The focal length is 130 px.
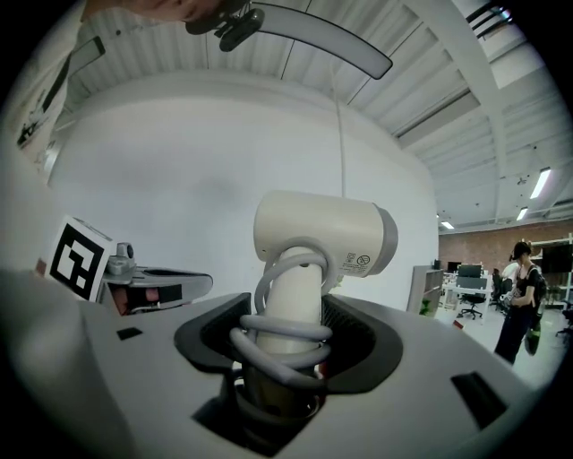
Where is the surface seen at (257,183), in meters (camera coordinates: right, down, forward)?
(-0.153, -0.244, 0.698)

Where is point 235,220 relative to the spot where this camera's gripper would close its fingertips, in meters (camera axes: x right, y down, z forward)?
(-0.246, -0.091, 0.542)

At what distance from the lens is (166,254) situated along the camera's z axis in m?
0.536

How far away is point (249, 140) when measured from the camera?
2.332 ft

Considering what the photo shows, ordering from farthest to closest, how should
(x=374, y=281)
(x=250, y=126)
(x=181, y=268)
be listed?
(x=374, y=281) → (x=250, y=126) → (x=181, y=268)

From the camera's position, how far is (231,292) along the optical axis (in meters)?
0.607

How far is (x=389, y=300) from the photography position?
0.891 m

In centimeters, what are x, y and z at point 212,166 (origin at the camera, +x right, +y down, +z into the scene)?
(-39.6, -33.8, 64.1)

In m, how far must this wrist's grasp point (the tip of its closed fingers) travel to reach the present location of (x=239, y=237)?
0.584

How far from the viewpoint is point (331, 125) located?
904 mm

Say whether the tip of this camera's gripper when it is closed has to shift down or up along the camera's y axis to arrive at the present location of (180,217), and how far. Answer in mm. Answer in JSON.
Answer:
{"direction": "up", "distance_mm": 110}

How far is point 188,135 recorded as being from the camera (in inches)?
24.09

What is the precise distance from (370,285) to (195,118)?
1648mm

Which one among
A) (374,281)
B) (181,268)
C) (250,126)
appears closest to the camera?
(181,268)

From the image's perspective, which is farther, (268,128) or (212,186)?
(268,128)

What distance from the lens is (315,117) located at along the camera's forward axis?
869mm

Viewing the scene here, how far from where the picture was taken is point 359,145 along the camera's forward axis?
95.7 centimetres

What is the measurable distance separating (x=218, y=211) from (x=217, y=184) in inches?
5.72

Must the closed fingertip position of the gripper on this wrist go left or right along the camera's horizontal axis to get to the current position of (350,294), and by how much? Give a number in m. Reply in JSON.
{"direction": "right", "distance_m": 0.431}

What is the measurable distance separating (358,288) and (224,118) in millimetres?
1427

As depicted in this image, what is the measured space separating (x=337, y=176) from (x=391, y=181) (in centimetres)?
66.5

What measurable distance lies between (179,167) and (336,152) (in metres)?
1.011

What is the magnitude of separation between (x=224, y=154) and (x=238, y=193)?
0.826 feet

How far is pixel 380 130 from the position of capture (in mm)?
1109

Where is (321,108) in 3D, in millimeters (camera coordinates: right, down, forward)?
(307, -1020, 906)

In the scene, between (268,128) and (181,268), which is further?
(268,128)
